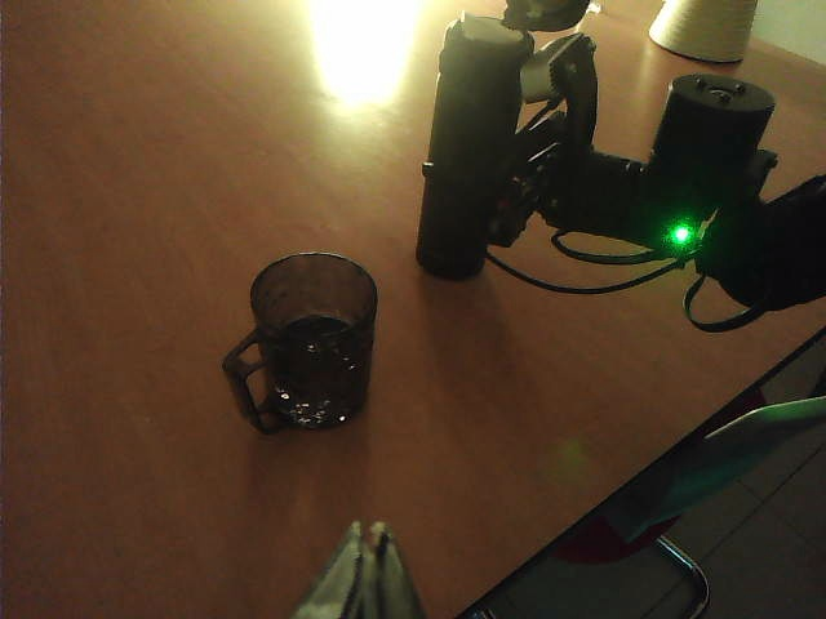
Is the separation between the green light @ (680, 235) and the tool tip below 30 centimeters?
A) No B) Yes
A) No
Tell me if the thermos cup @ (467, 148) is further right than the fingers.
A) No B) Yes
B) Yes
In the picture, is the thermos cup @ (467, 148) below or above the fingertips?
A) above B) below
A) above
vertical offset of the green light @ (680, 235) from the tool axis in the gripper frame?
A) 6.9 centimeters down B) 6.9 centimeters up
A) 6.9 centimeters down
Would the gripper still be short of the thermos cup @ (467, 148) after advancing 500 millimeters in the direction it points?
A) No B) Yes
A) No
